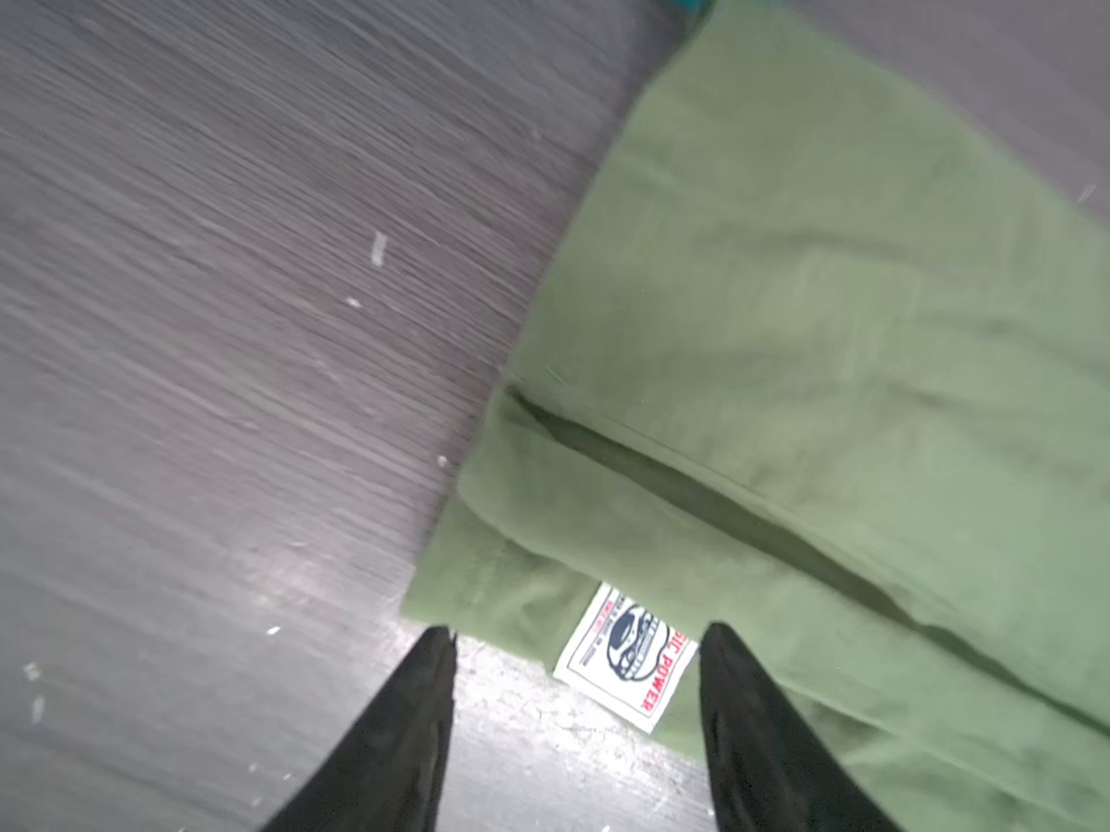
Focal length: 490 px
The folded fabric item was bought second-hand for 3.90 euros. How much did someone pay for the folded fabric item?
3.90 euros
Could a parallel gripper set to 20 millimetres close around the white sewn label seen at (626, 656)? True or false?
False
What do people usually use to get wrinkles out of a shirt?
A clothes iron
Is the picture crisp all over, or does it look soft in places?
Soft and blurry in places
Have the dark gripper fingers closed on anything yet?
No, they look open and empty
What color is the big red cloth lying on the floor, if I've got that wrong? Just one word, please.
Green
